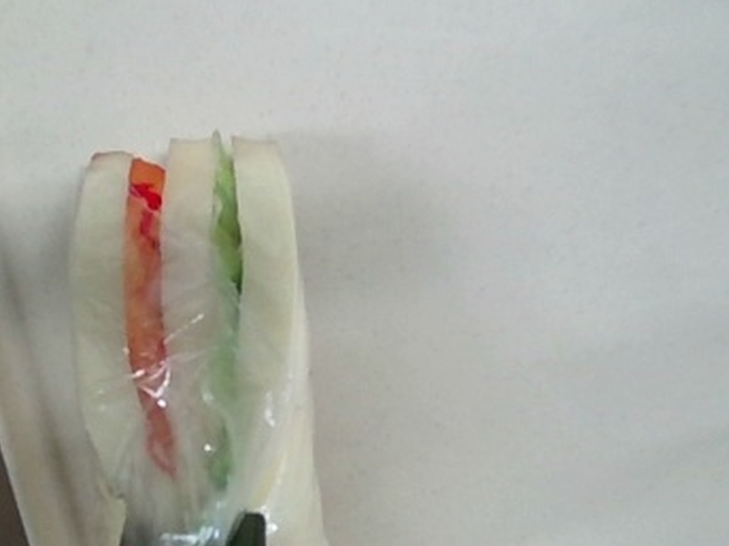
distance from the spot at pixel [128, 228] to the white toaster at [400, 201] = No white toaster visible
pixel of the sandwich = [192, 340]
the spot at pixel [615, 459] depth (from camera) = 0.253 m
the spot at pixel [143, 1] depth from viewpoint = 0.218 m
